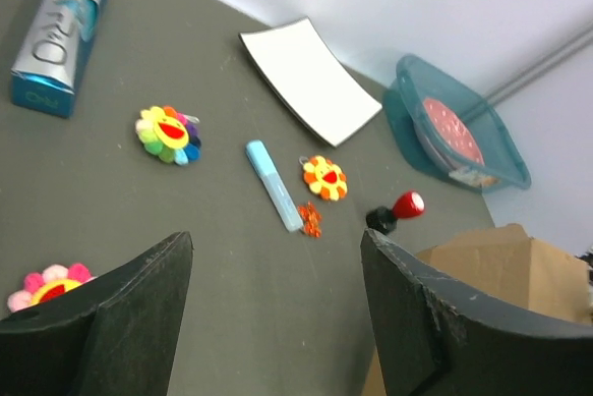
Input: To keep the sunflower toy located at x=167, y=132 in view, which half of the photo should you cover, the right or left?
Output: right
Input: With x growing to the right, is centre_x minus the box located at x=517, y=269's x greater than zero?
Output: no
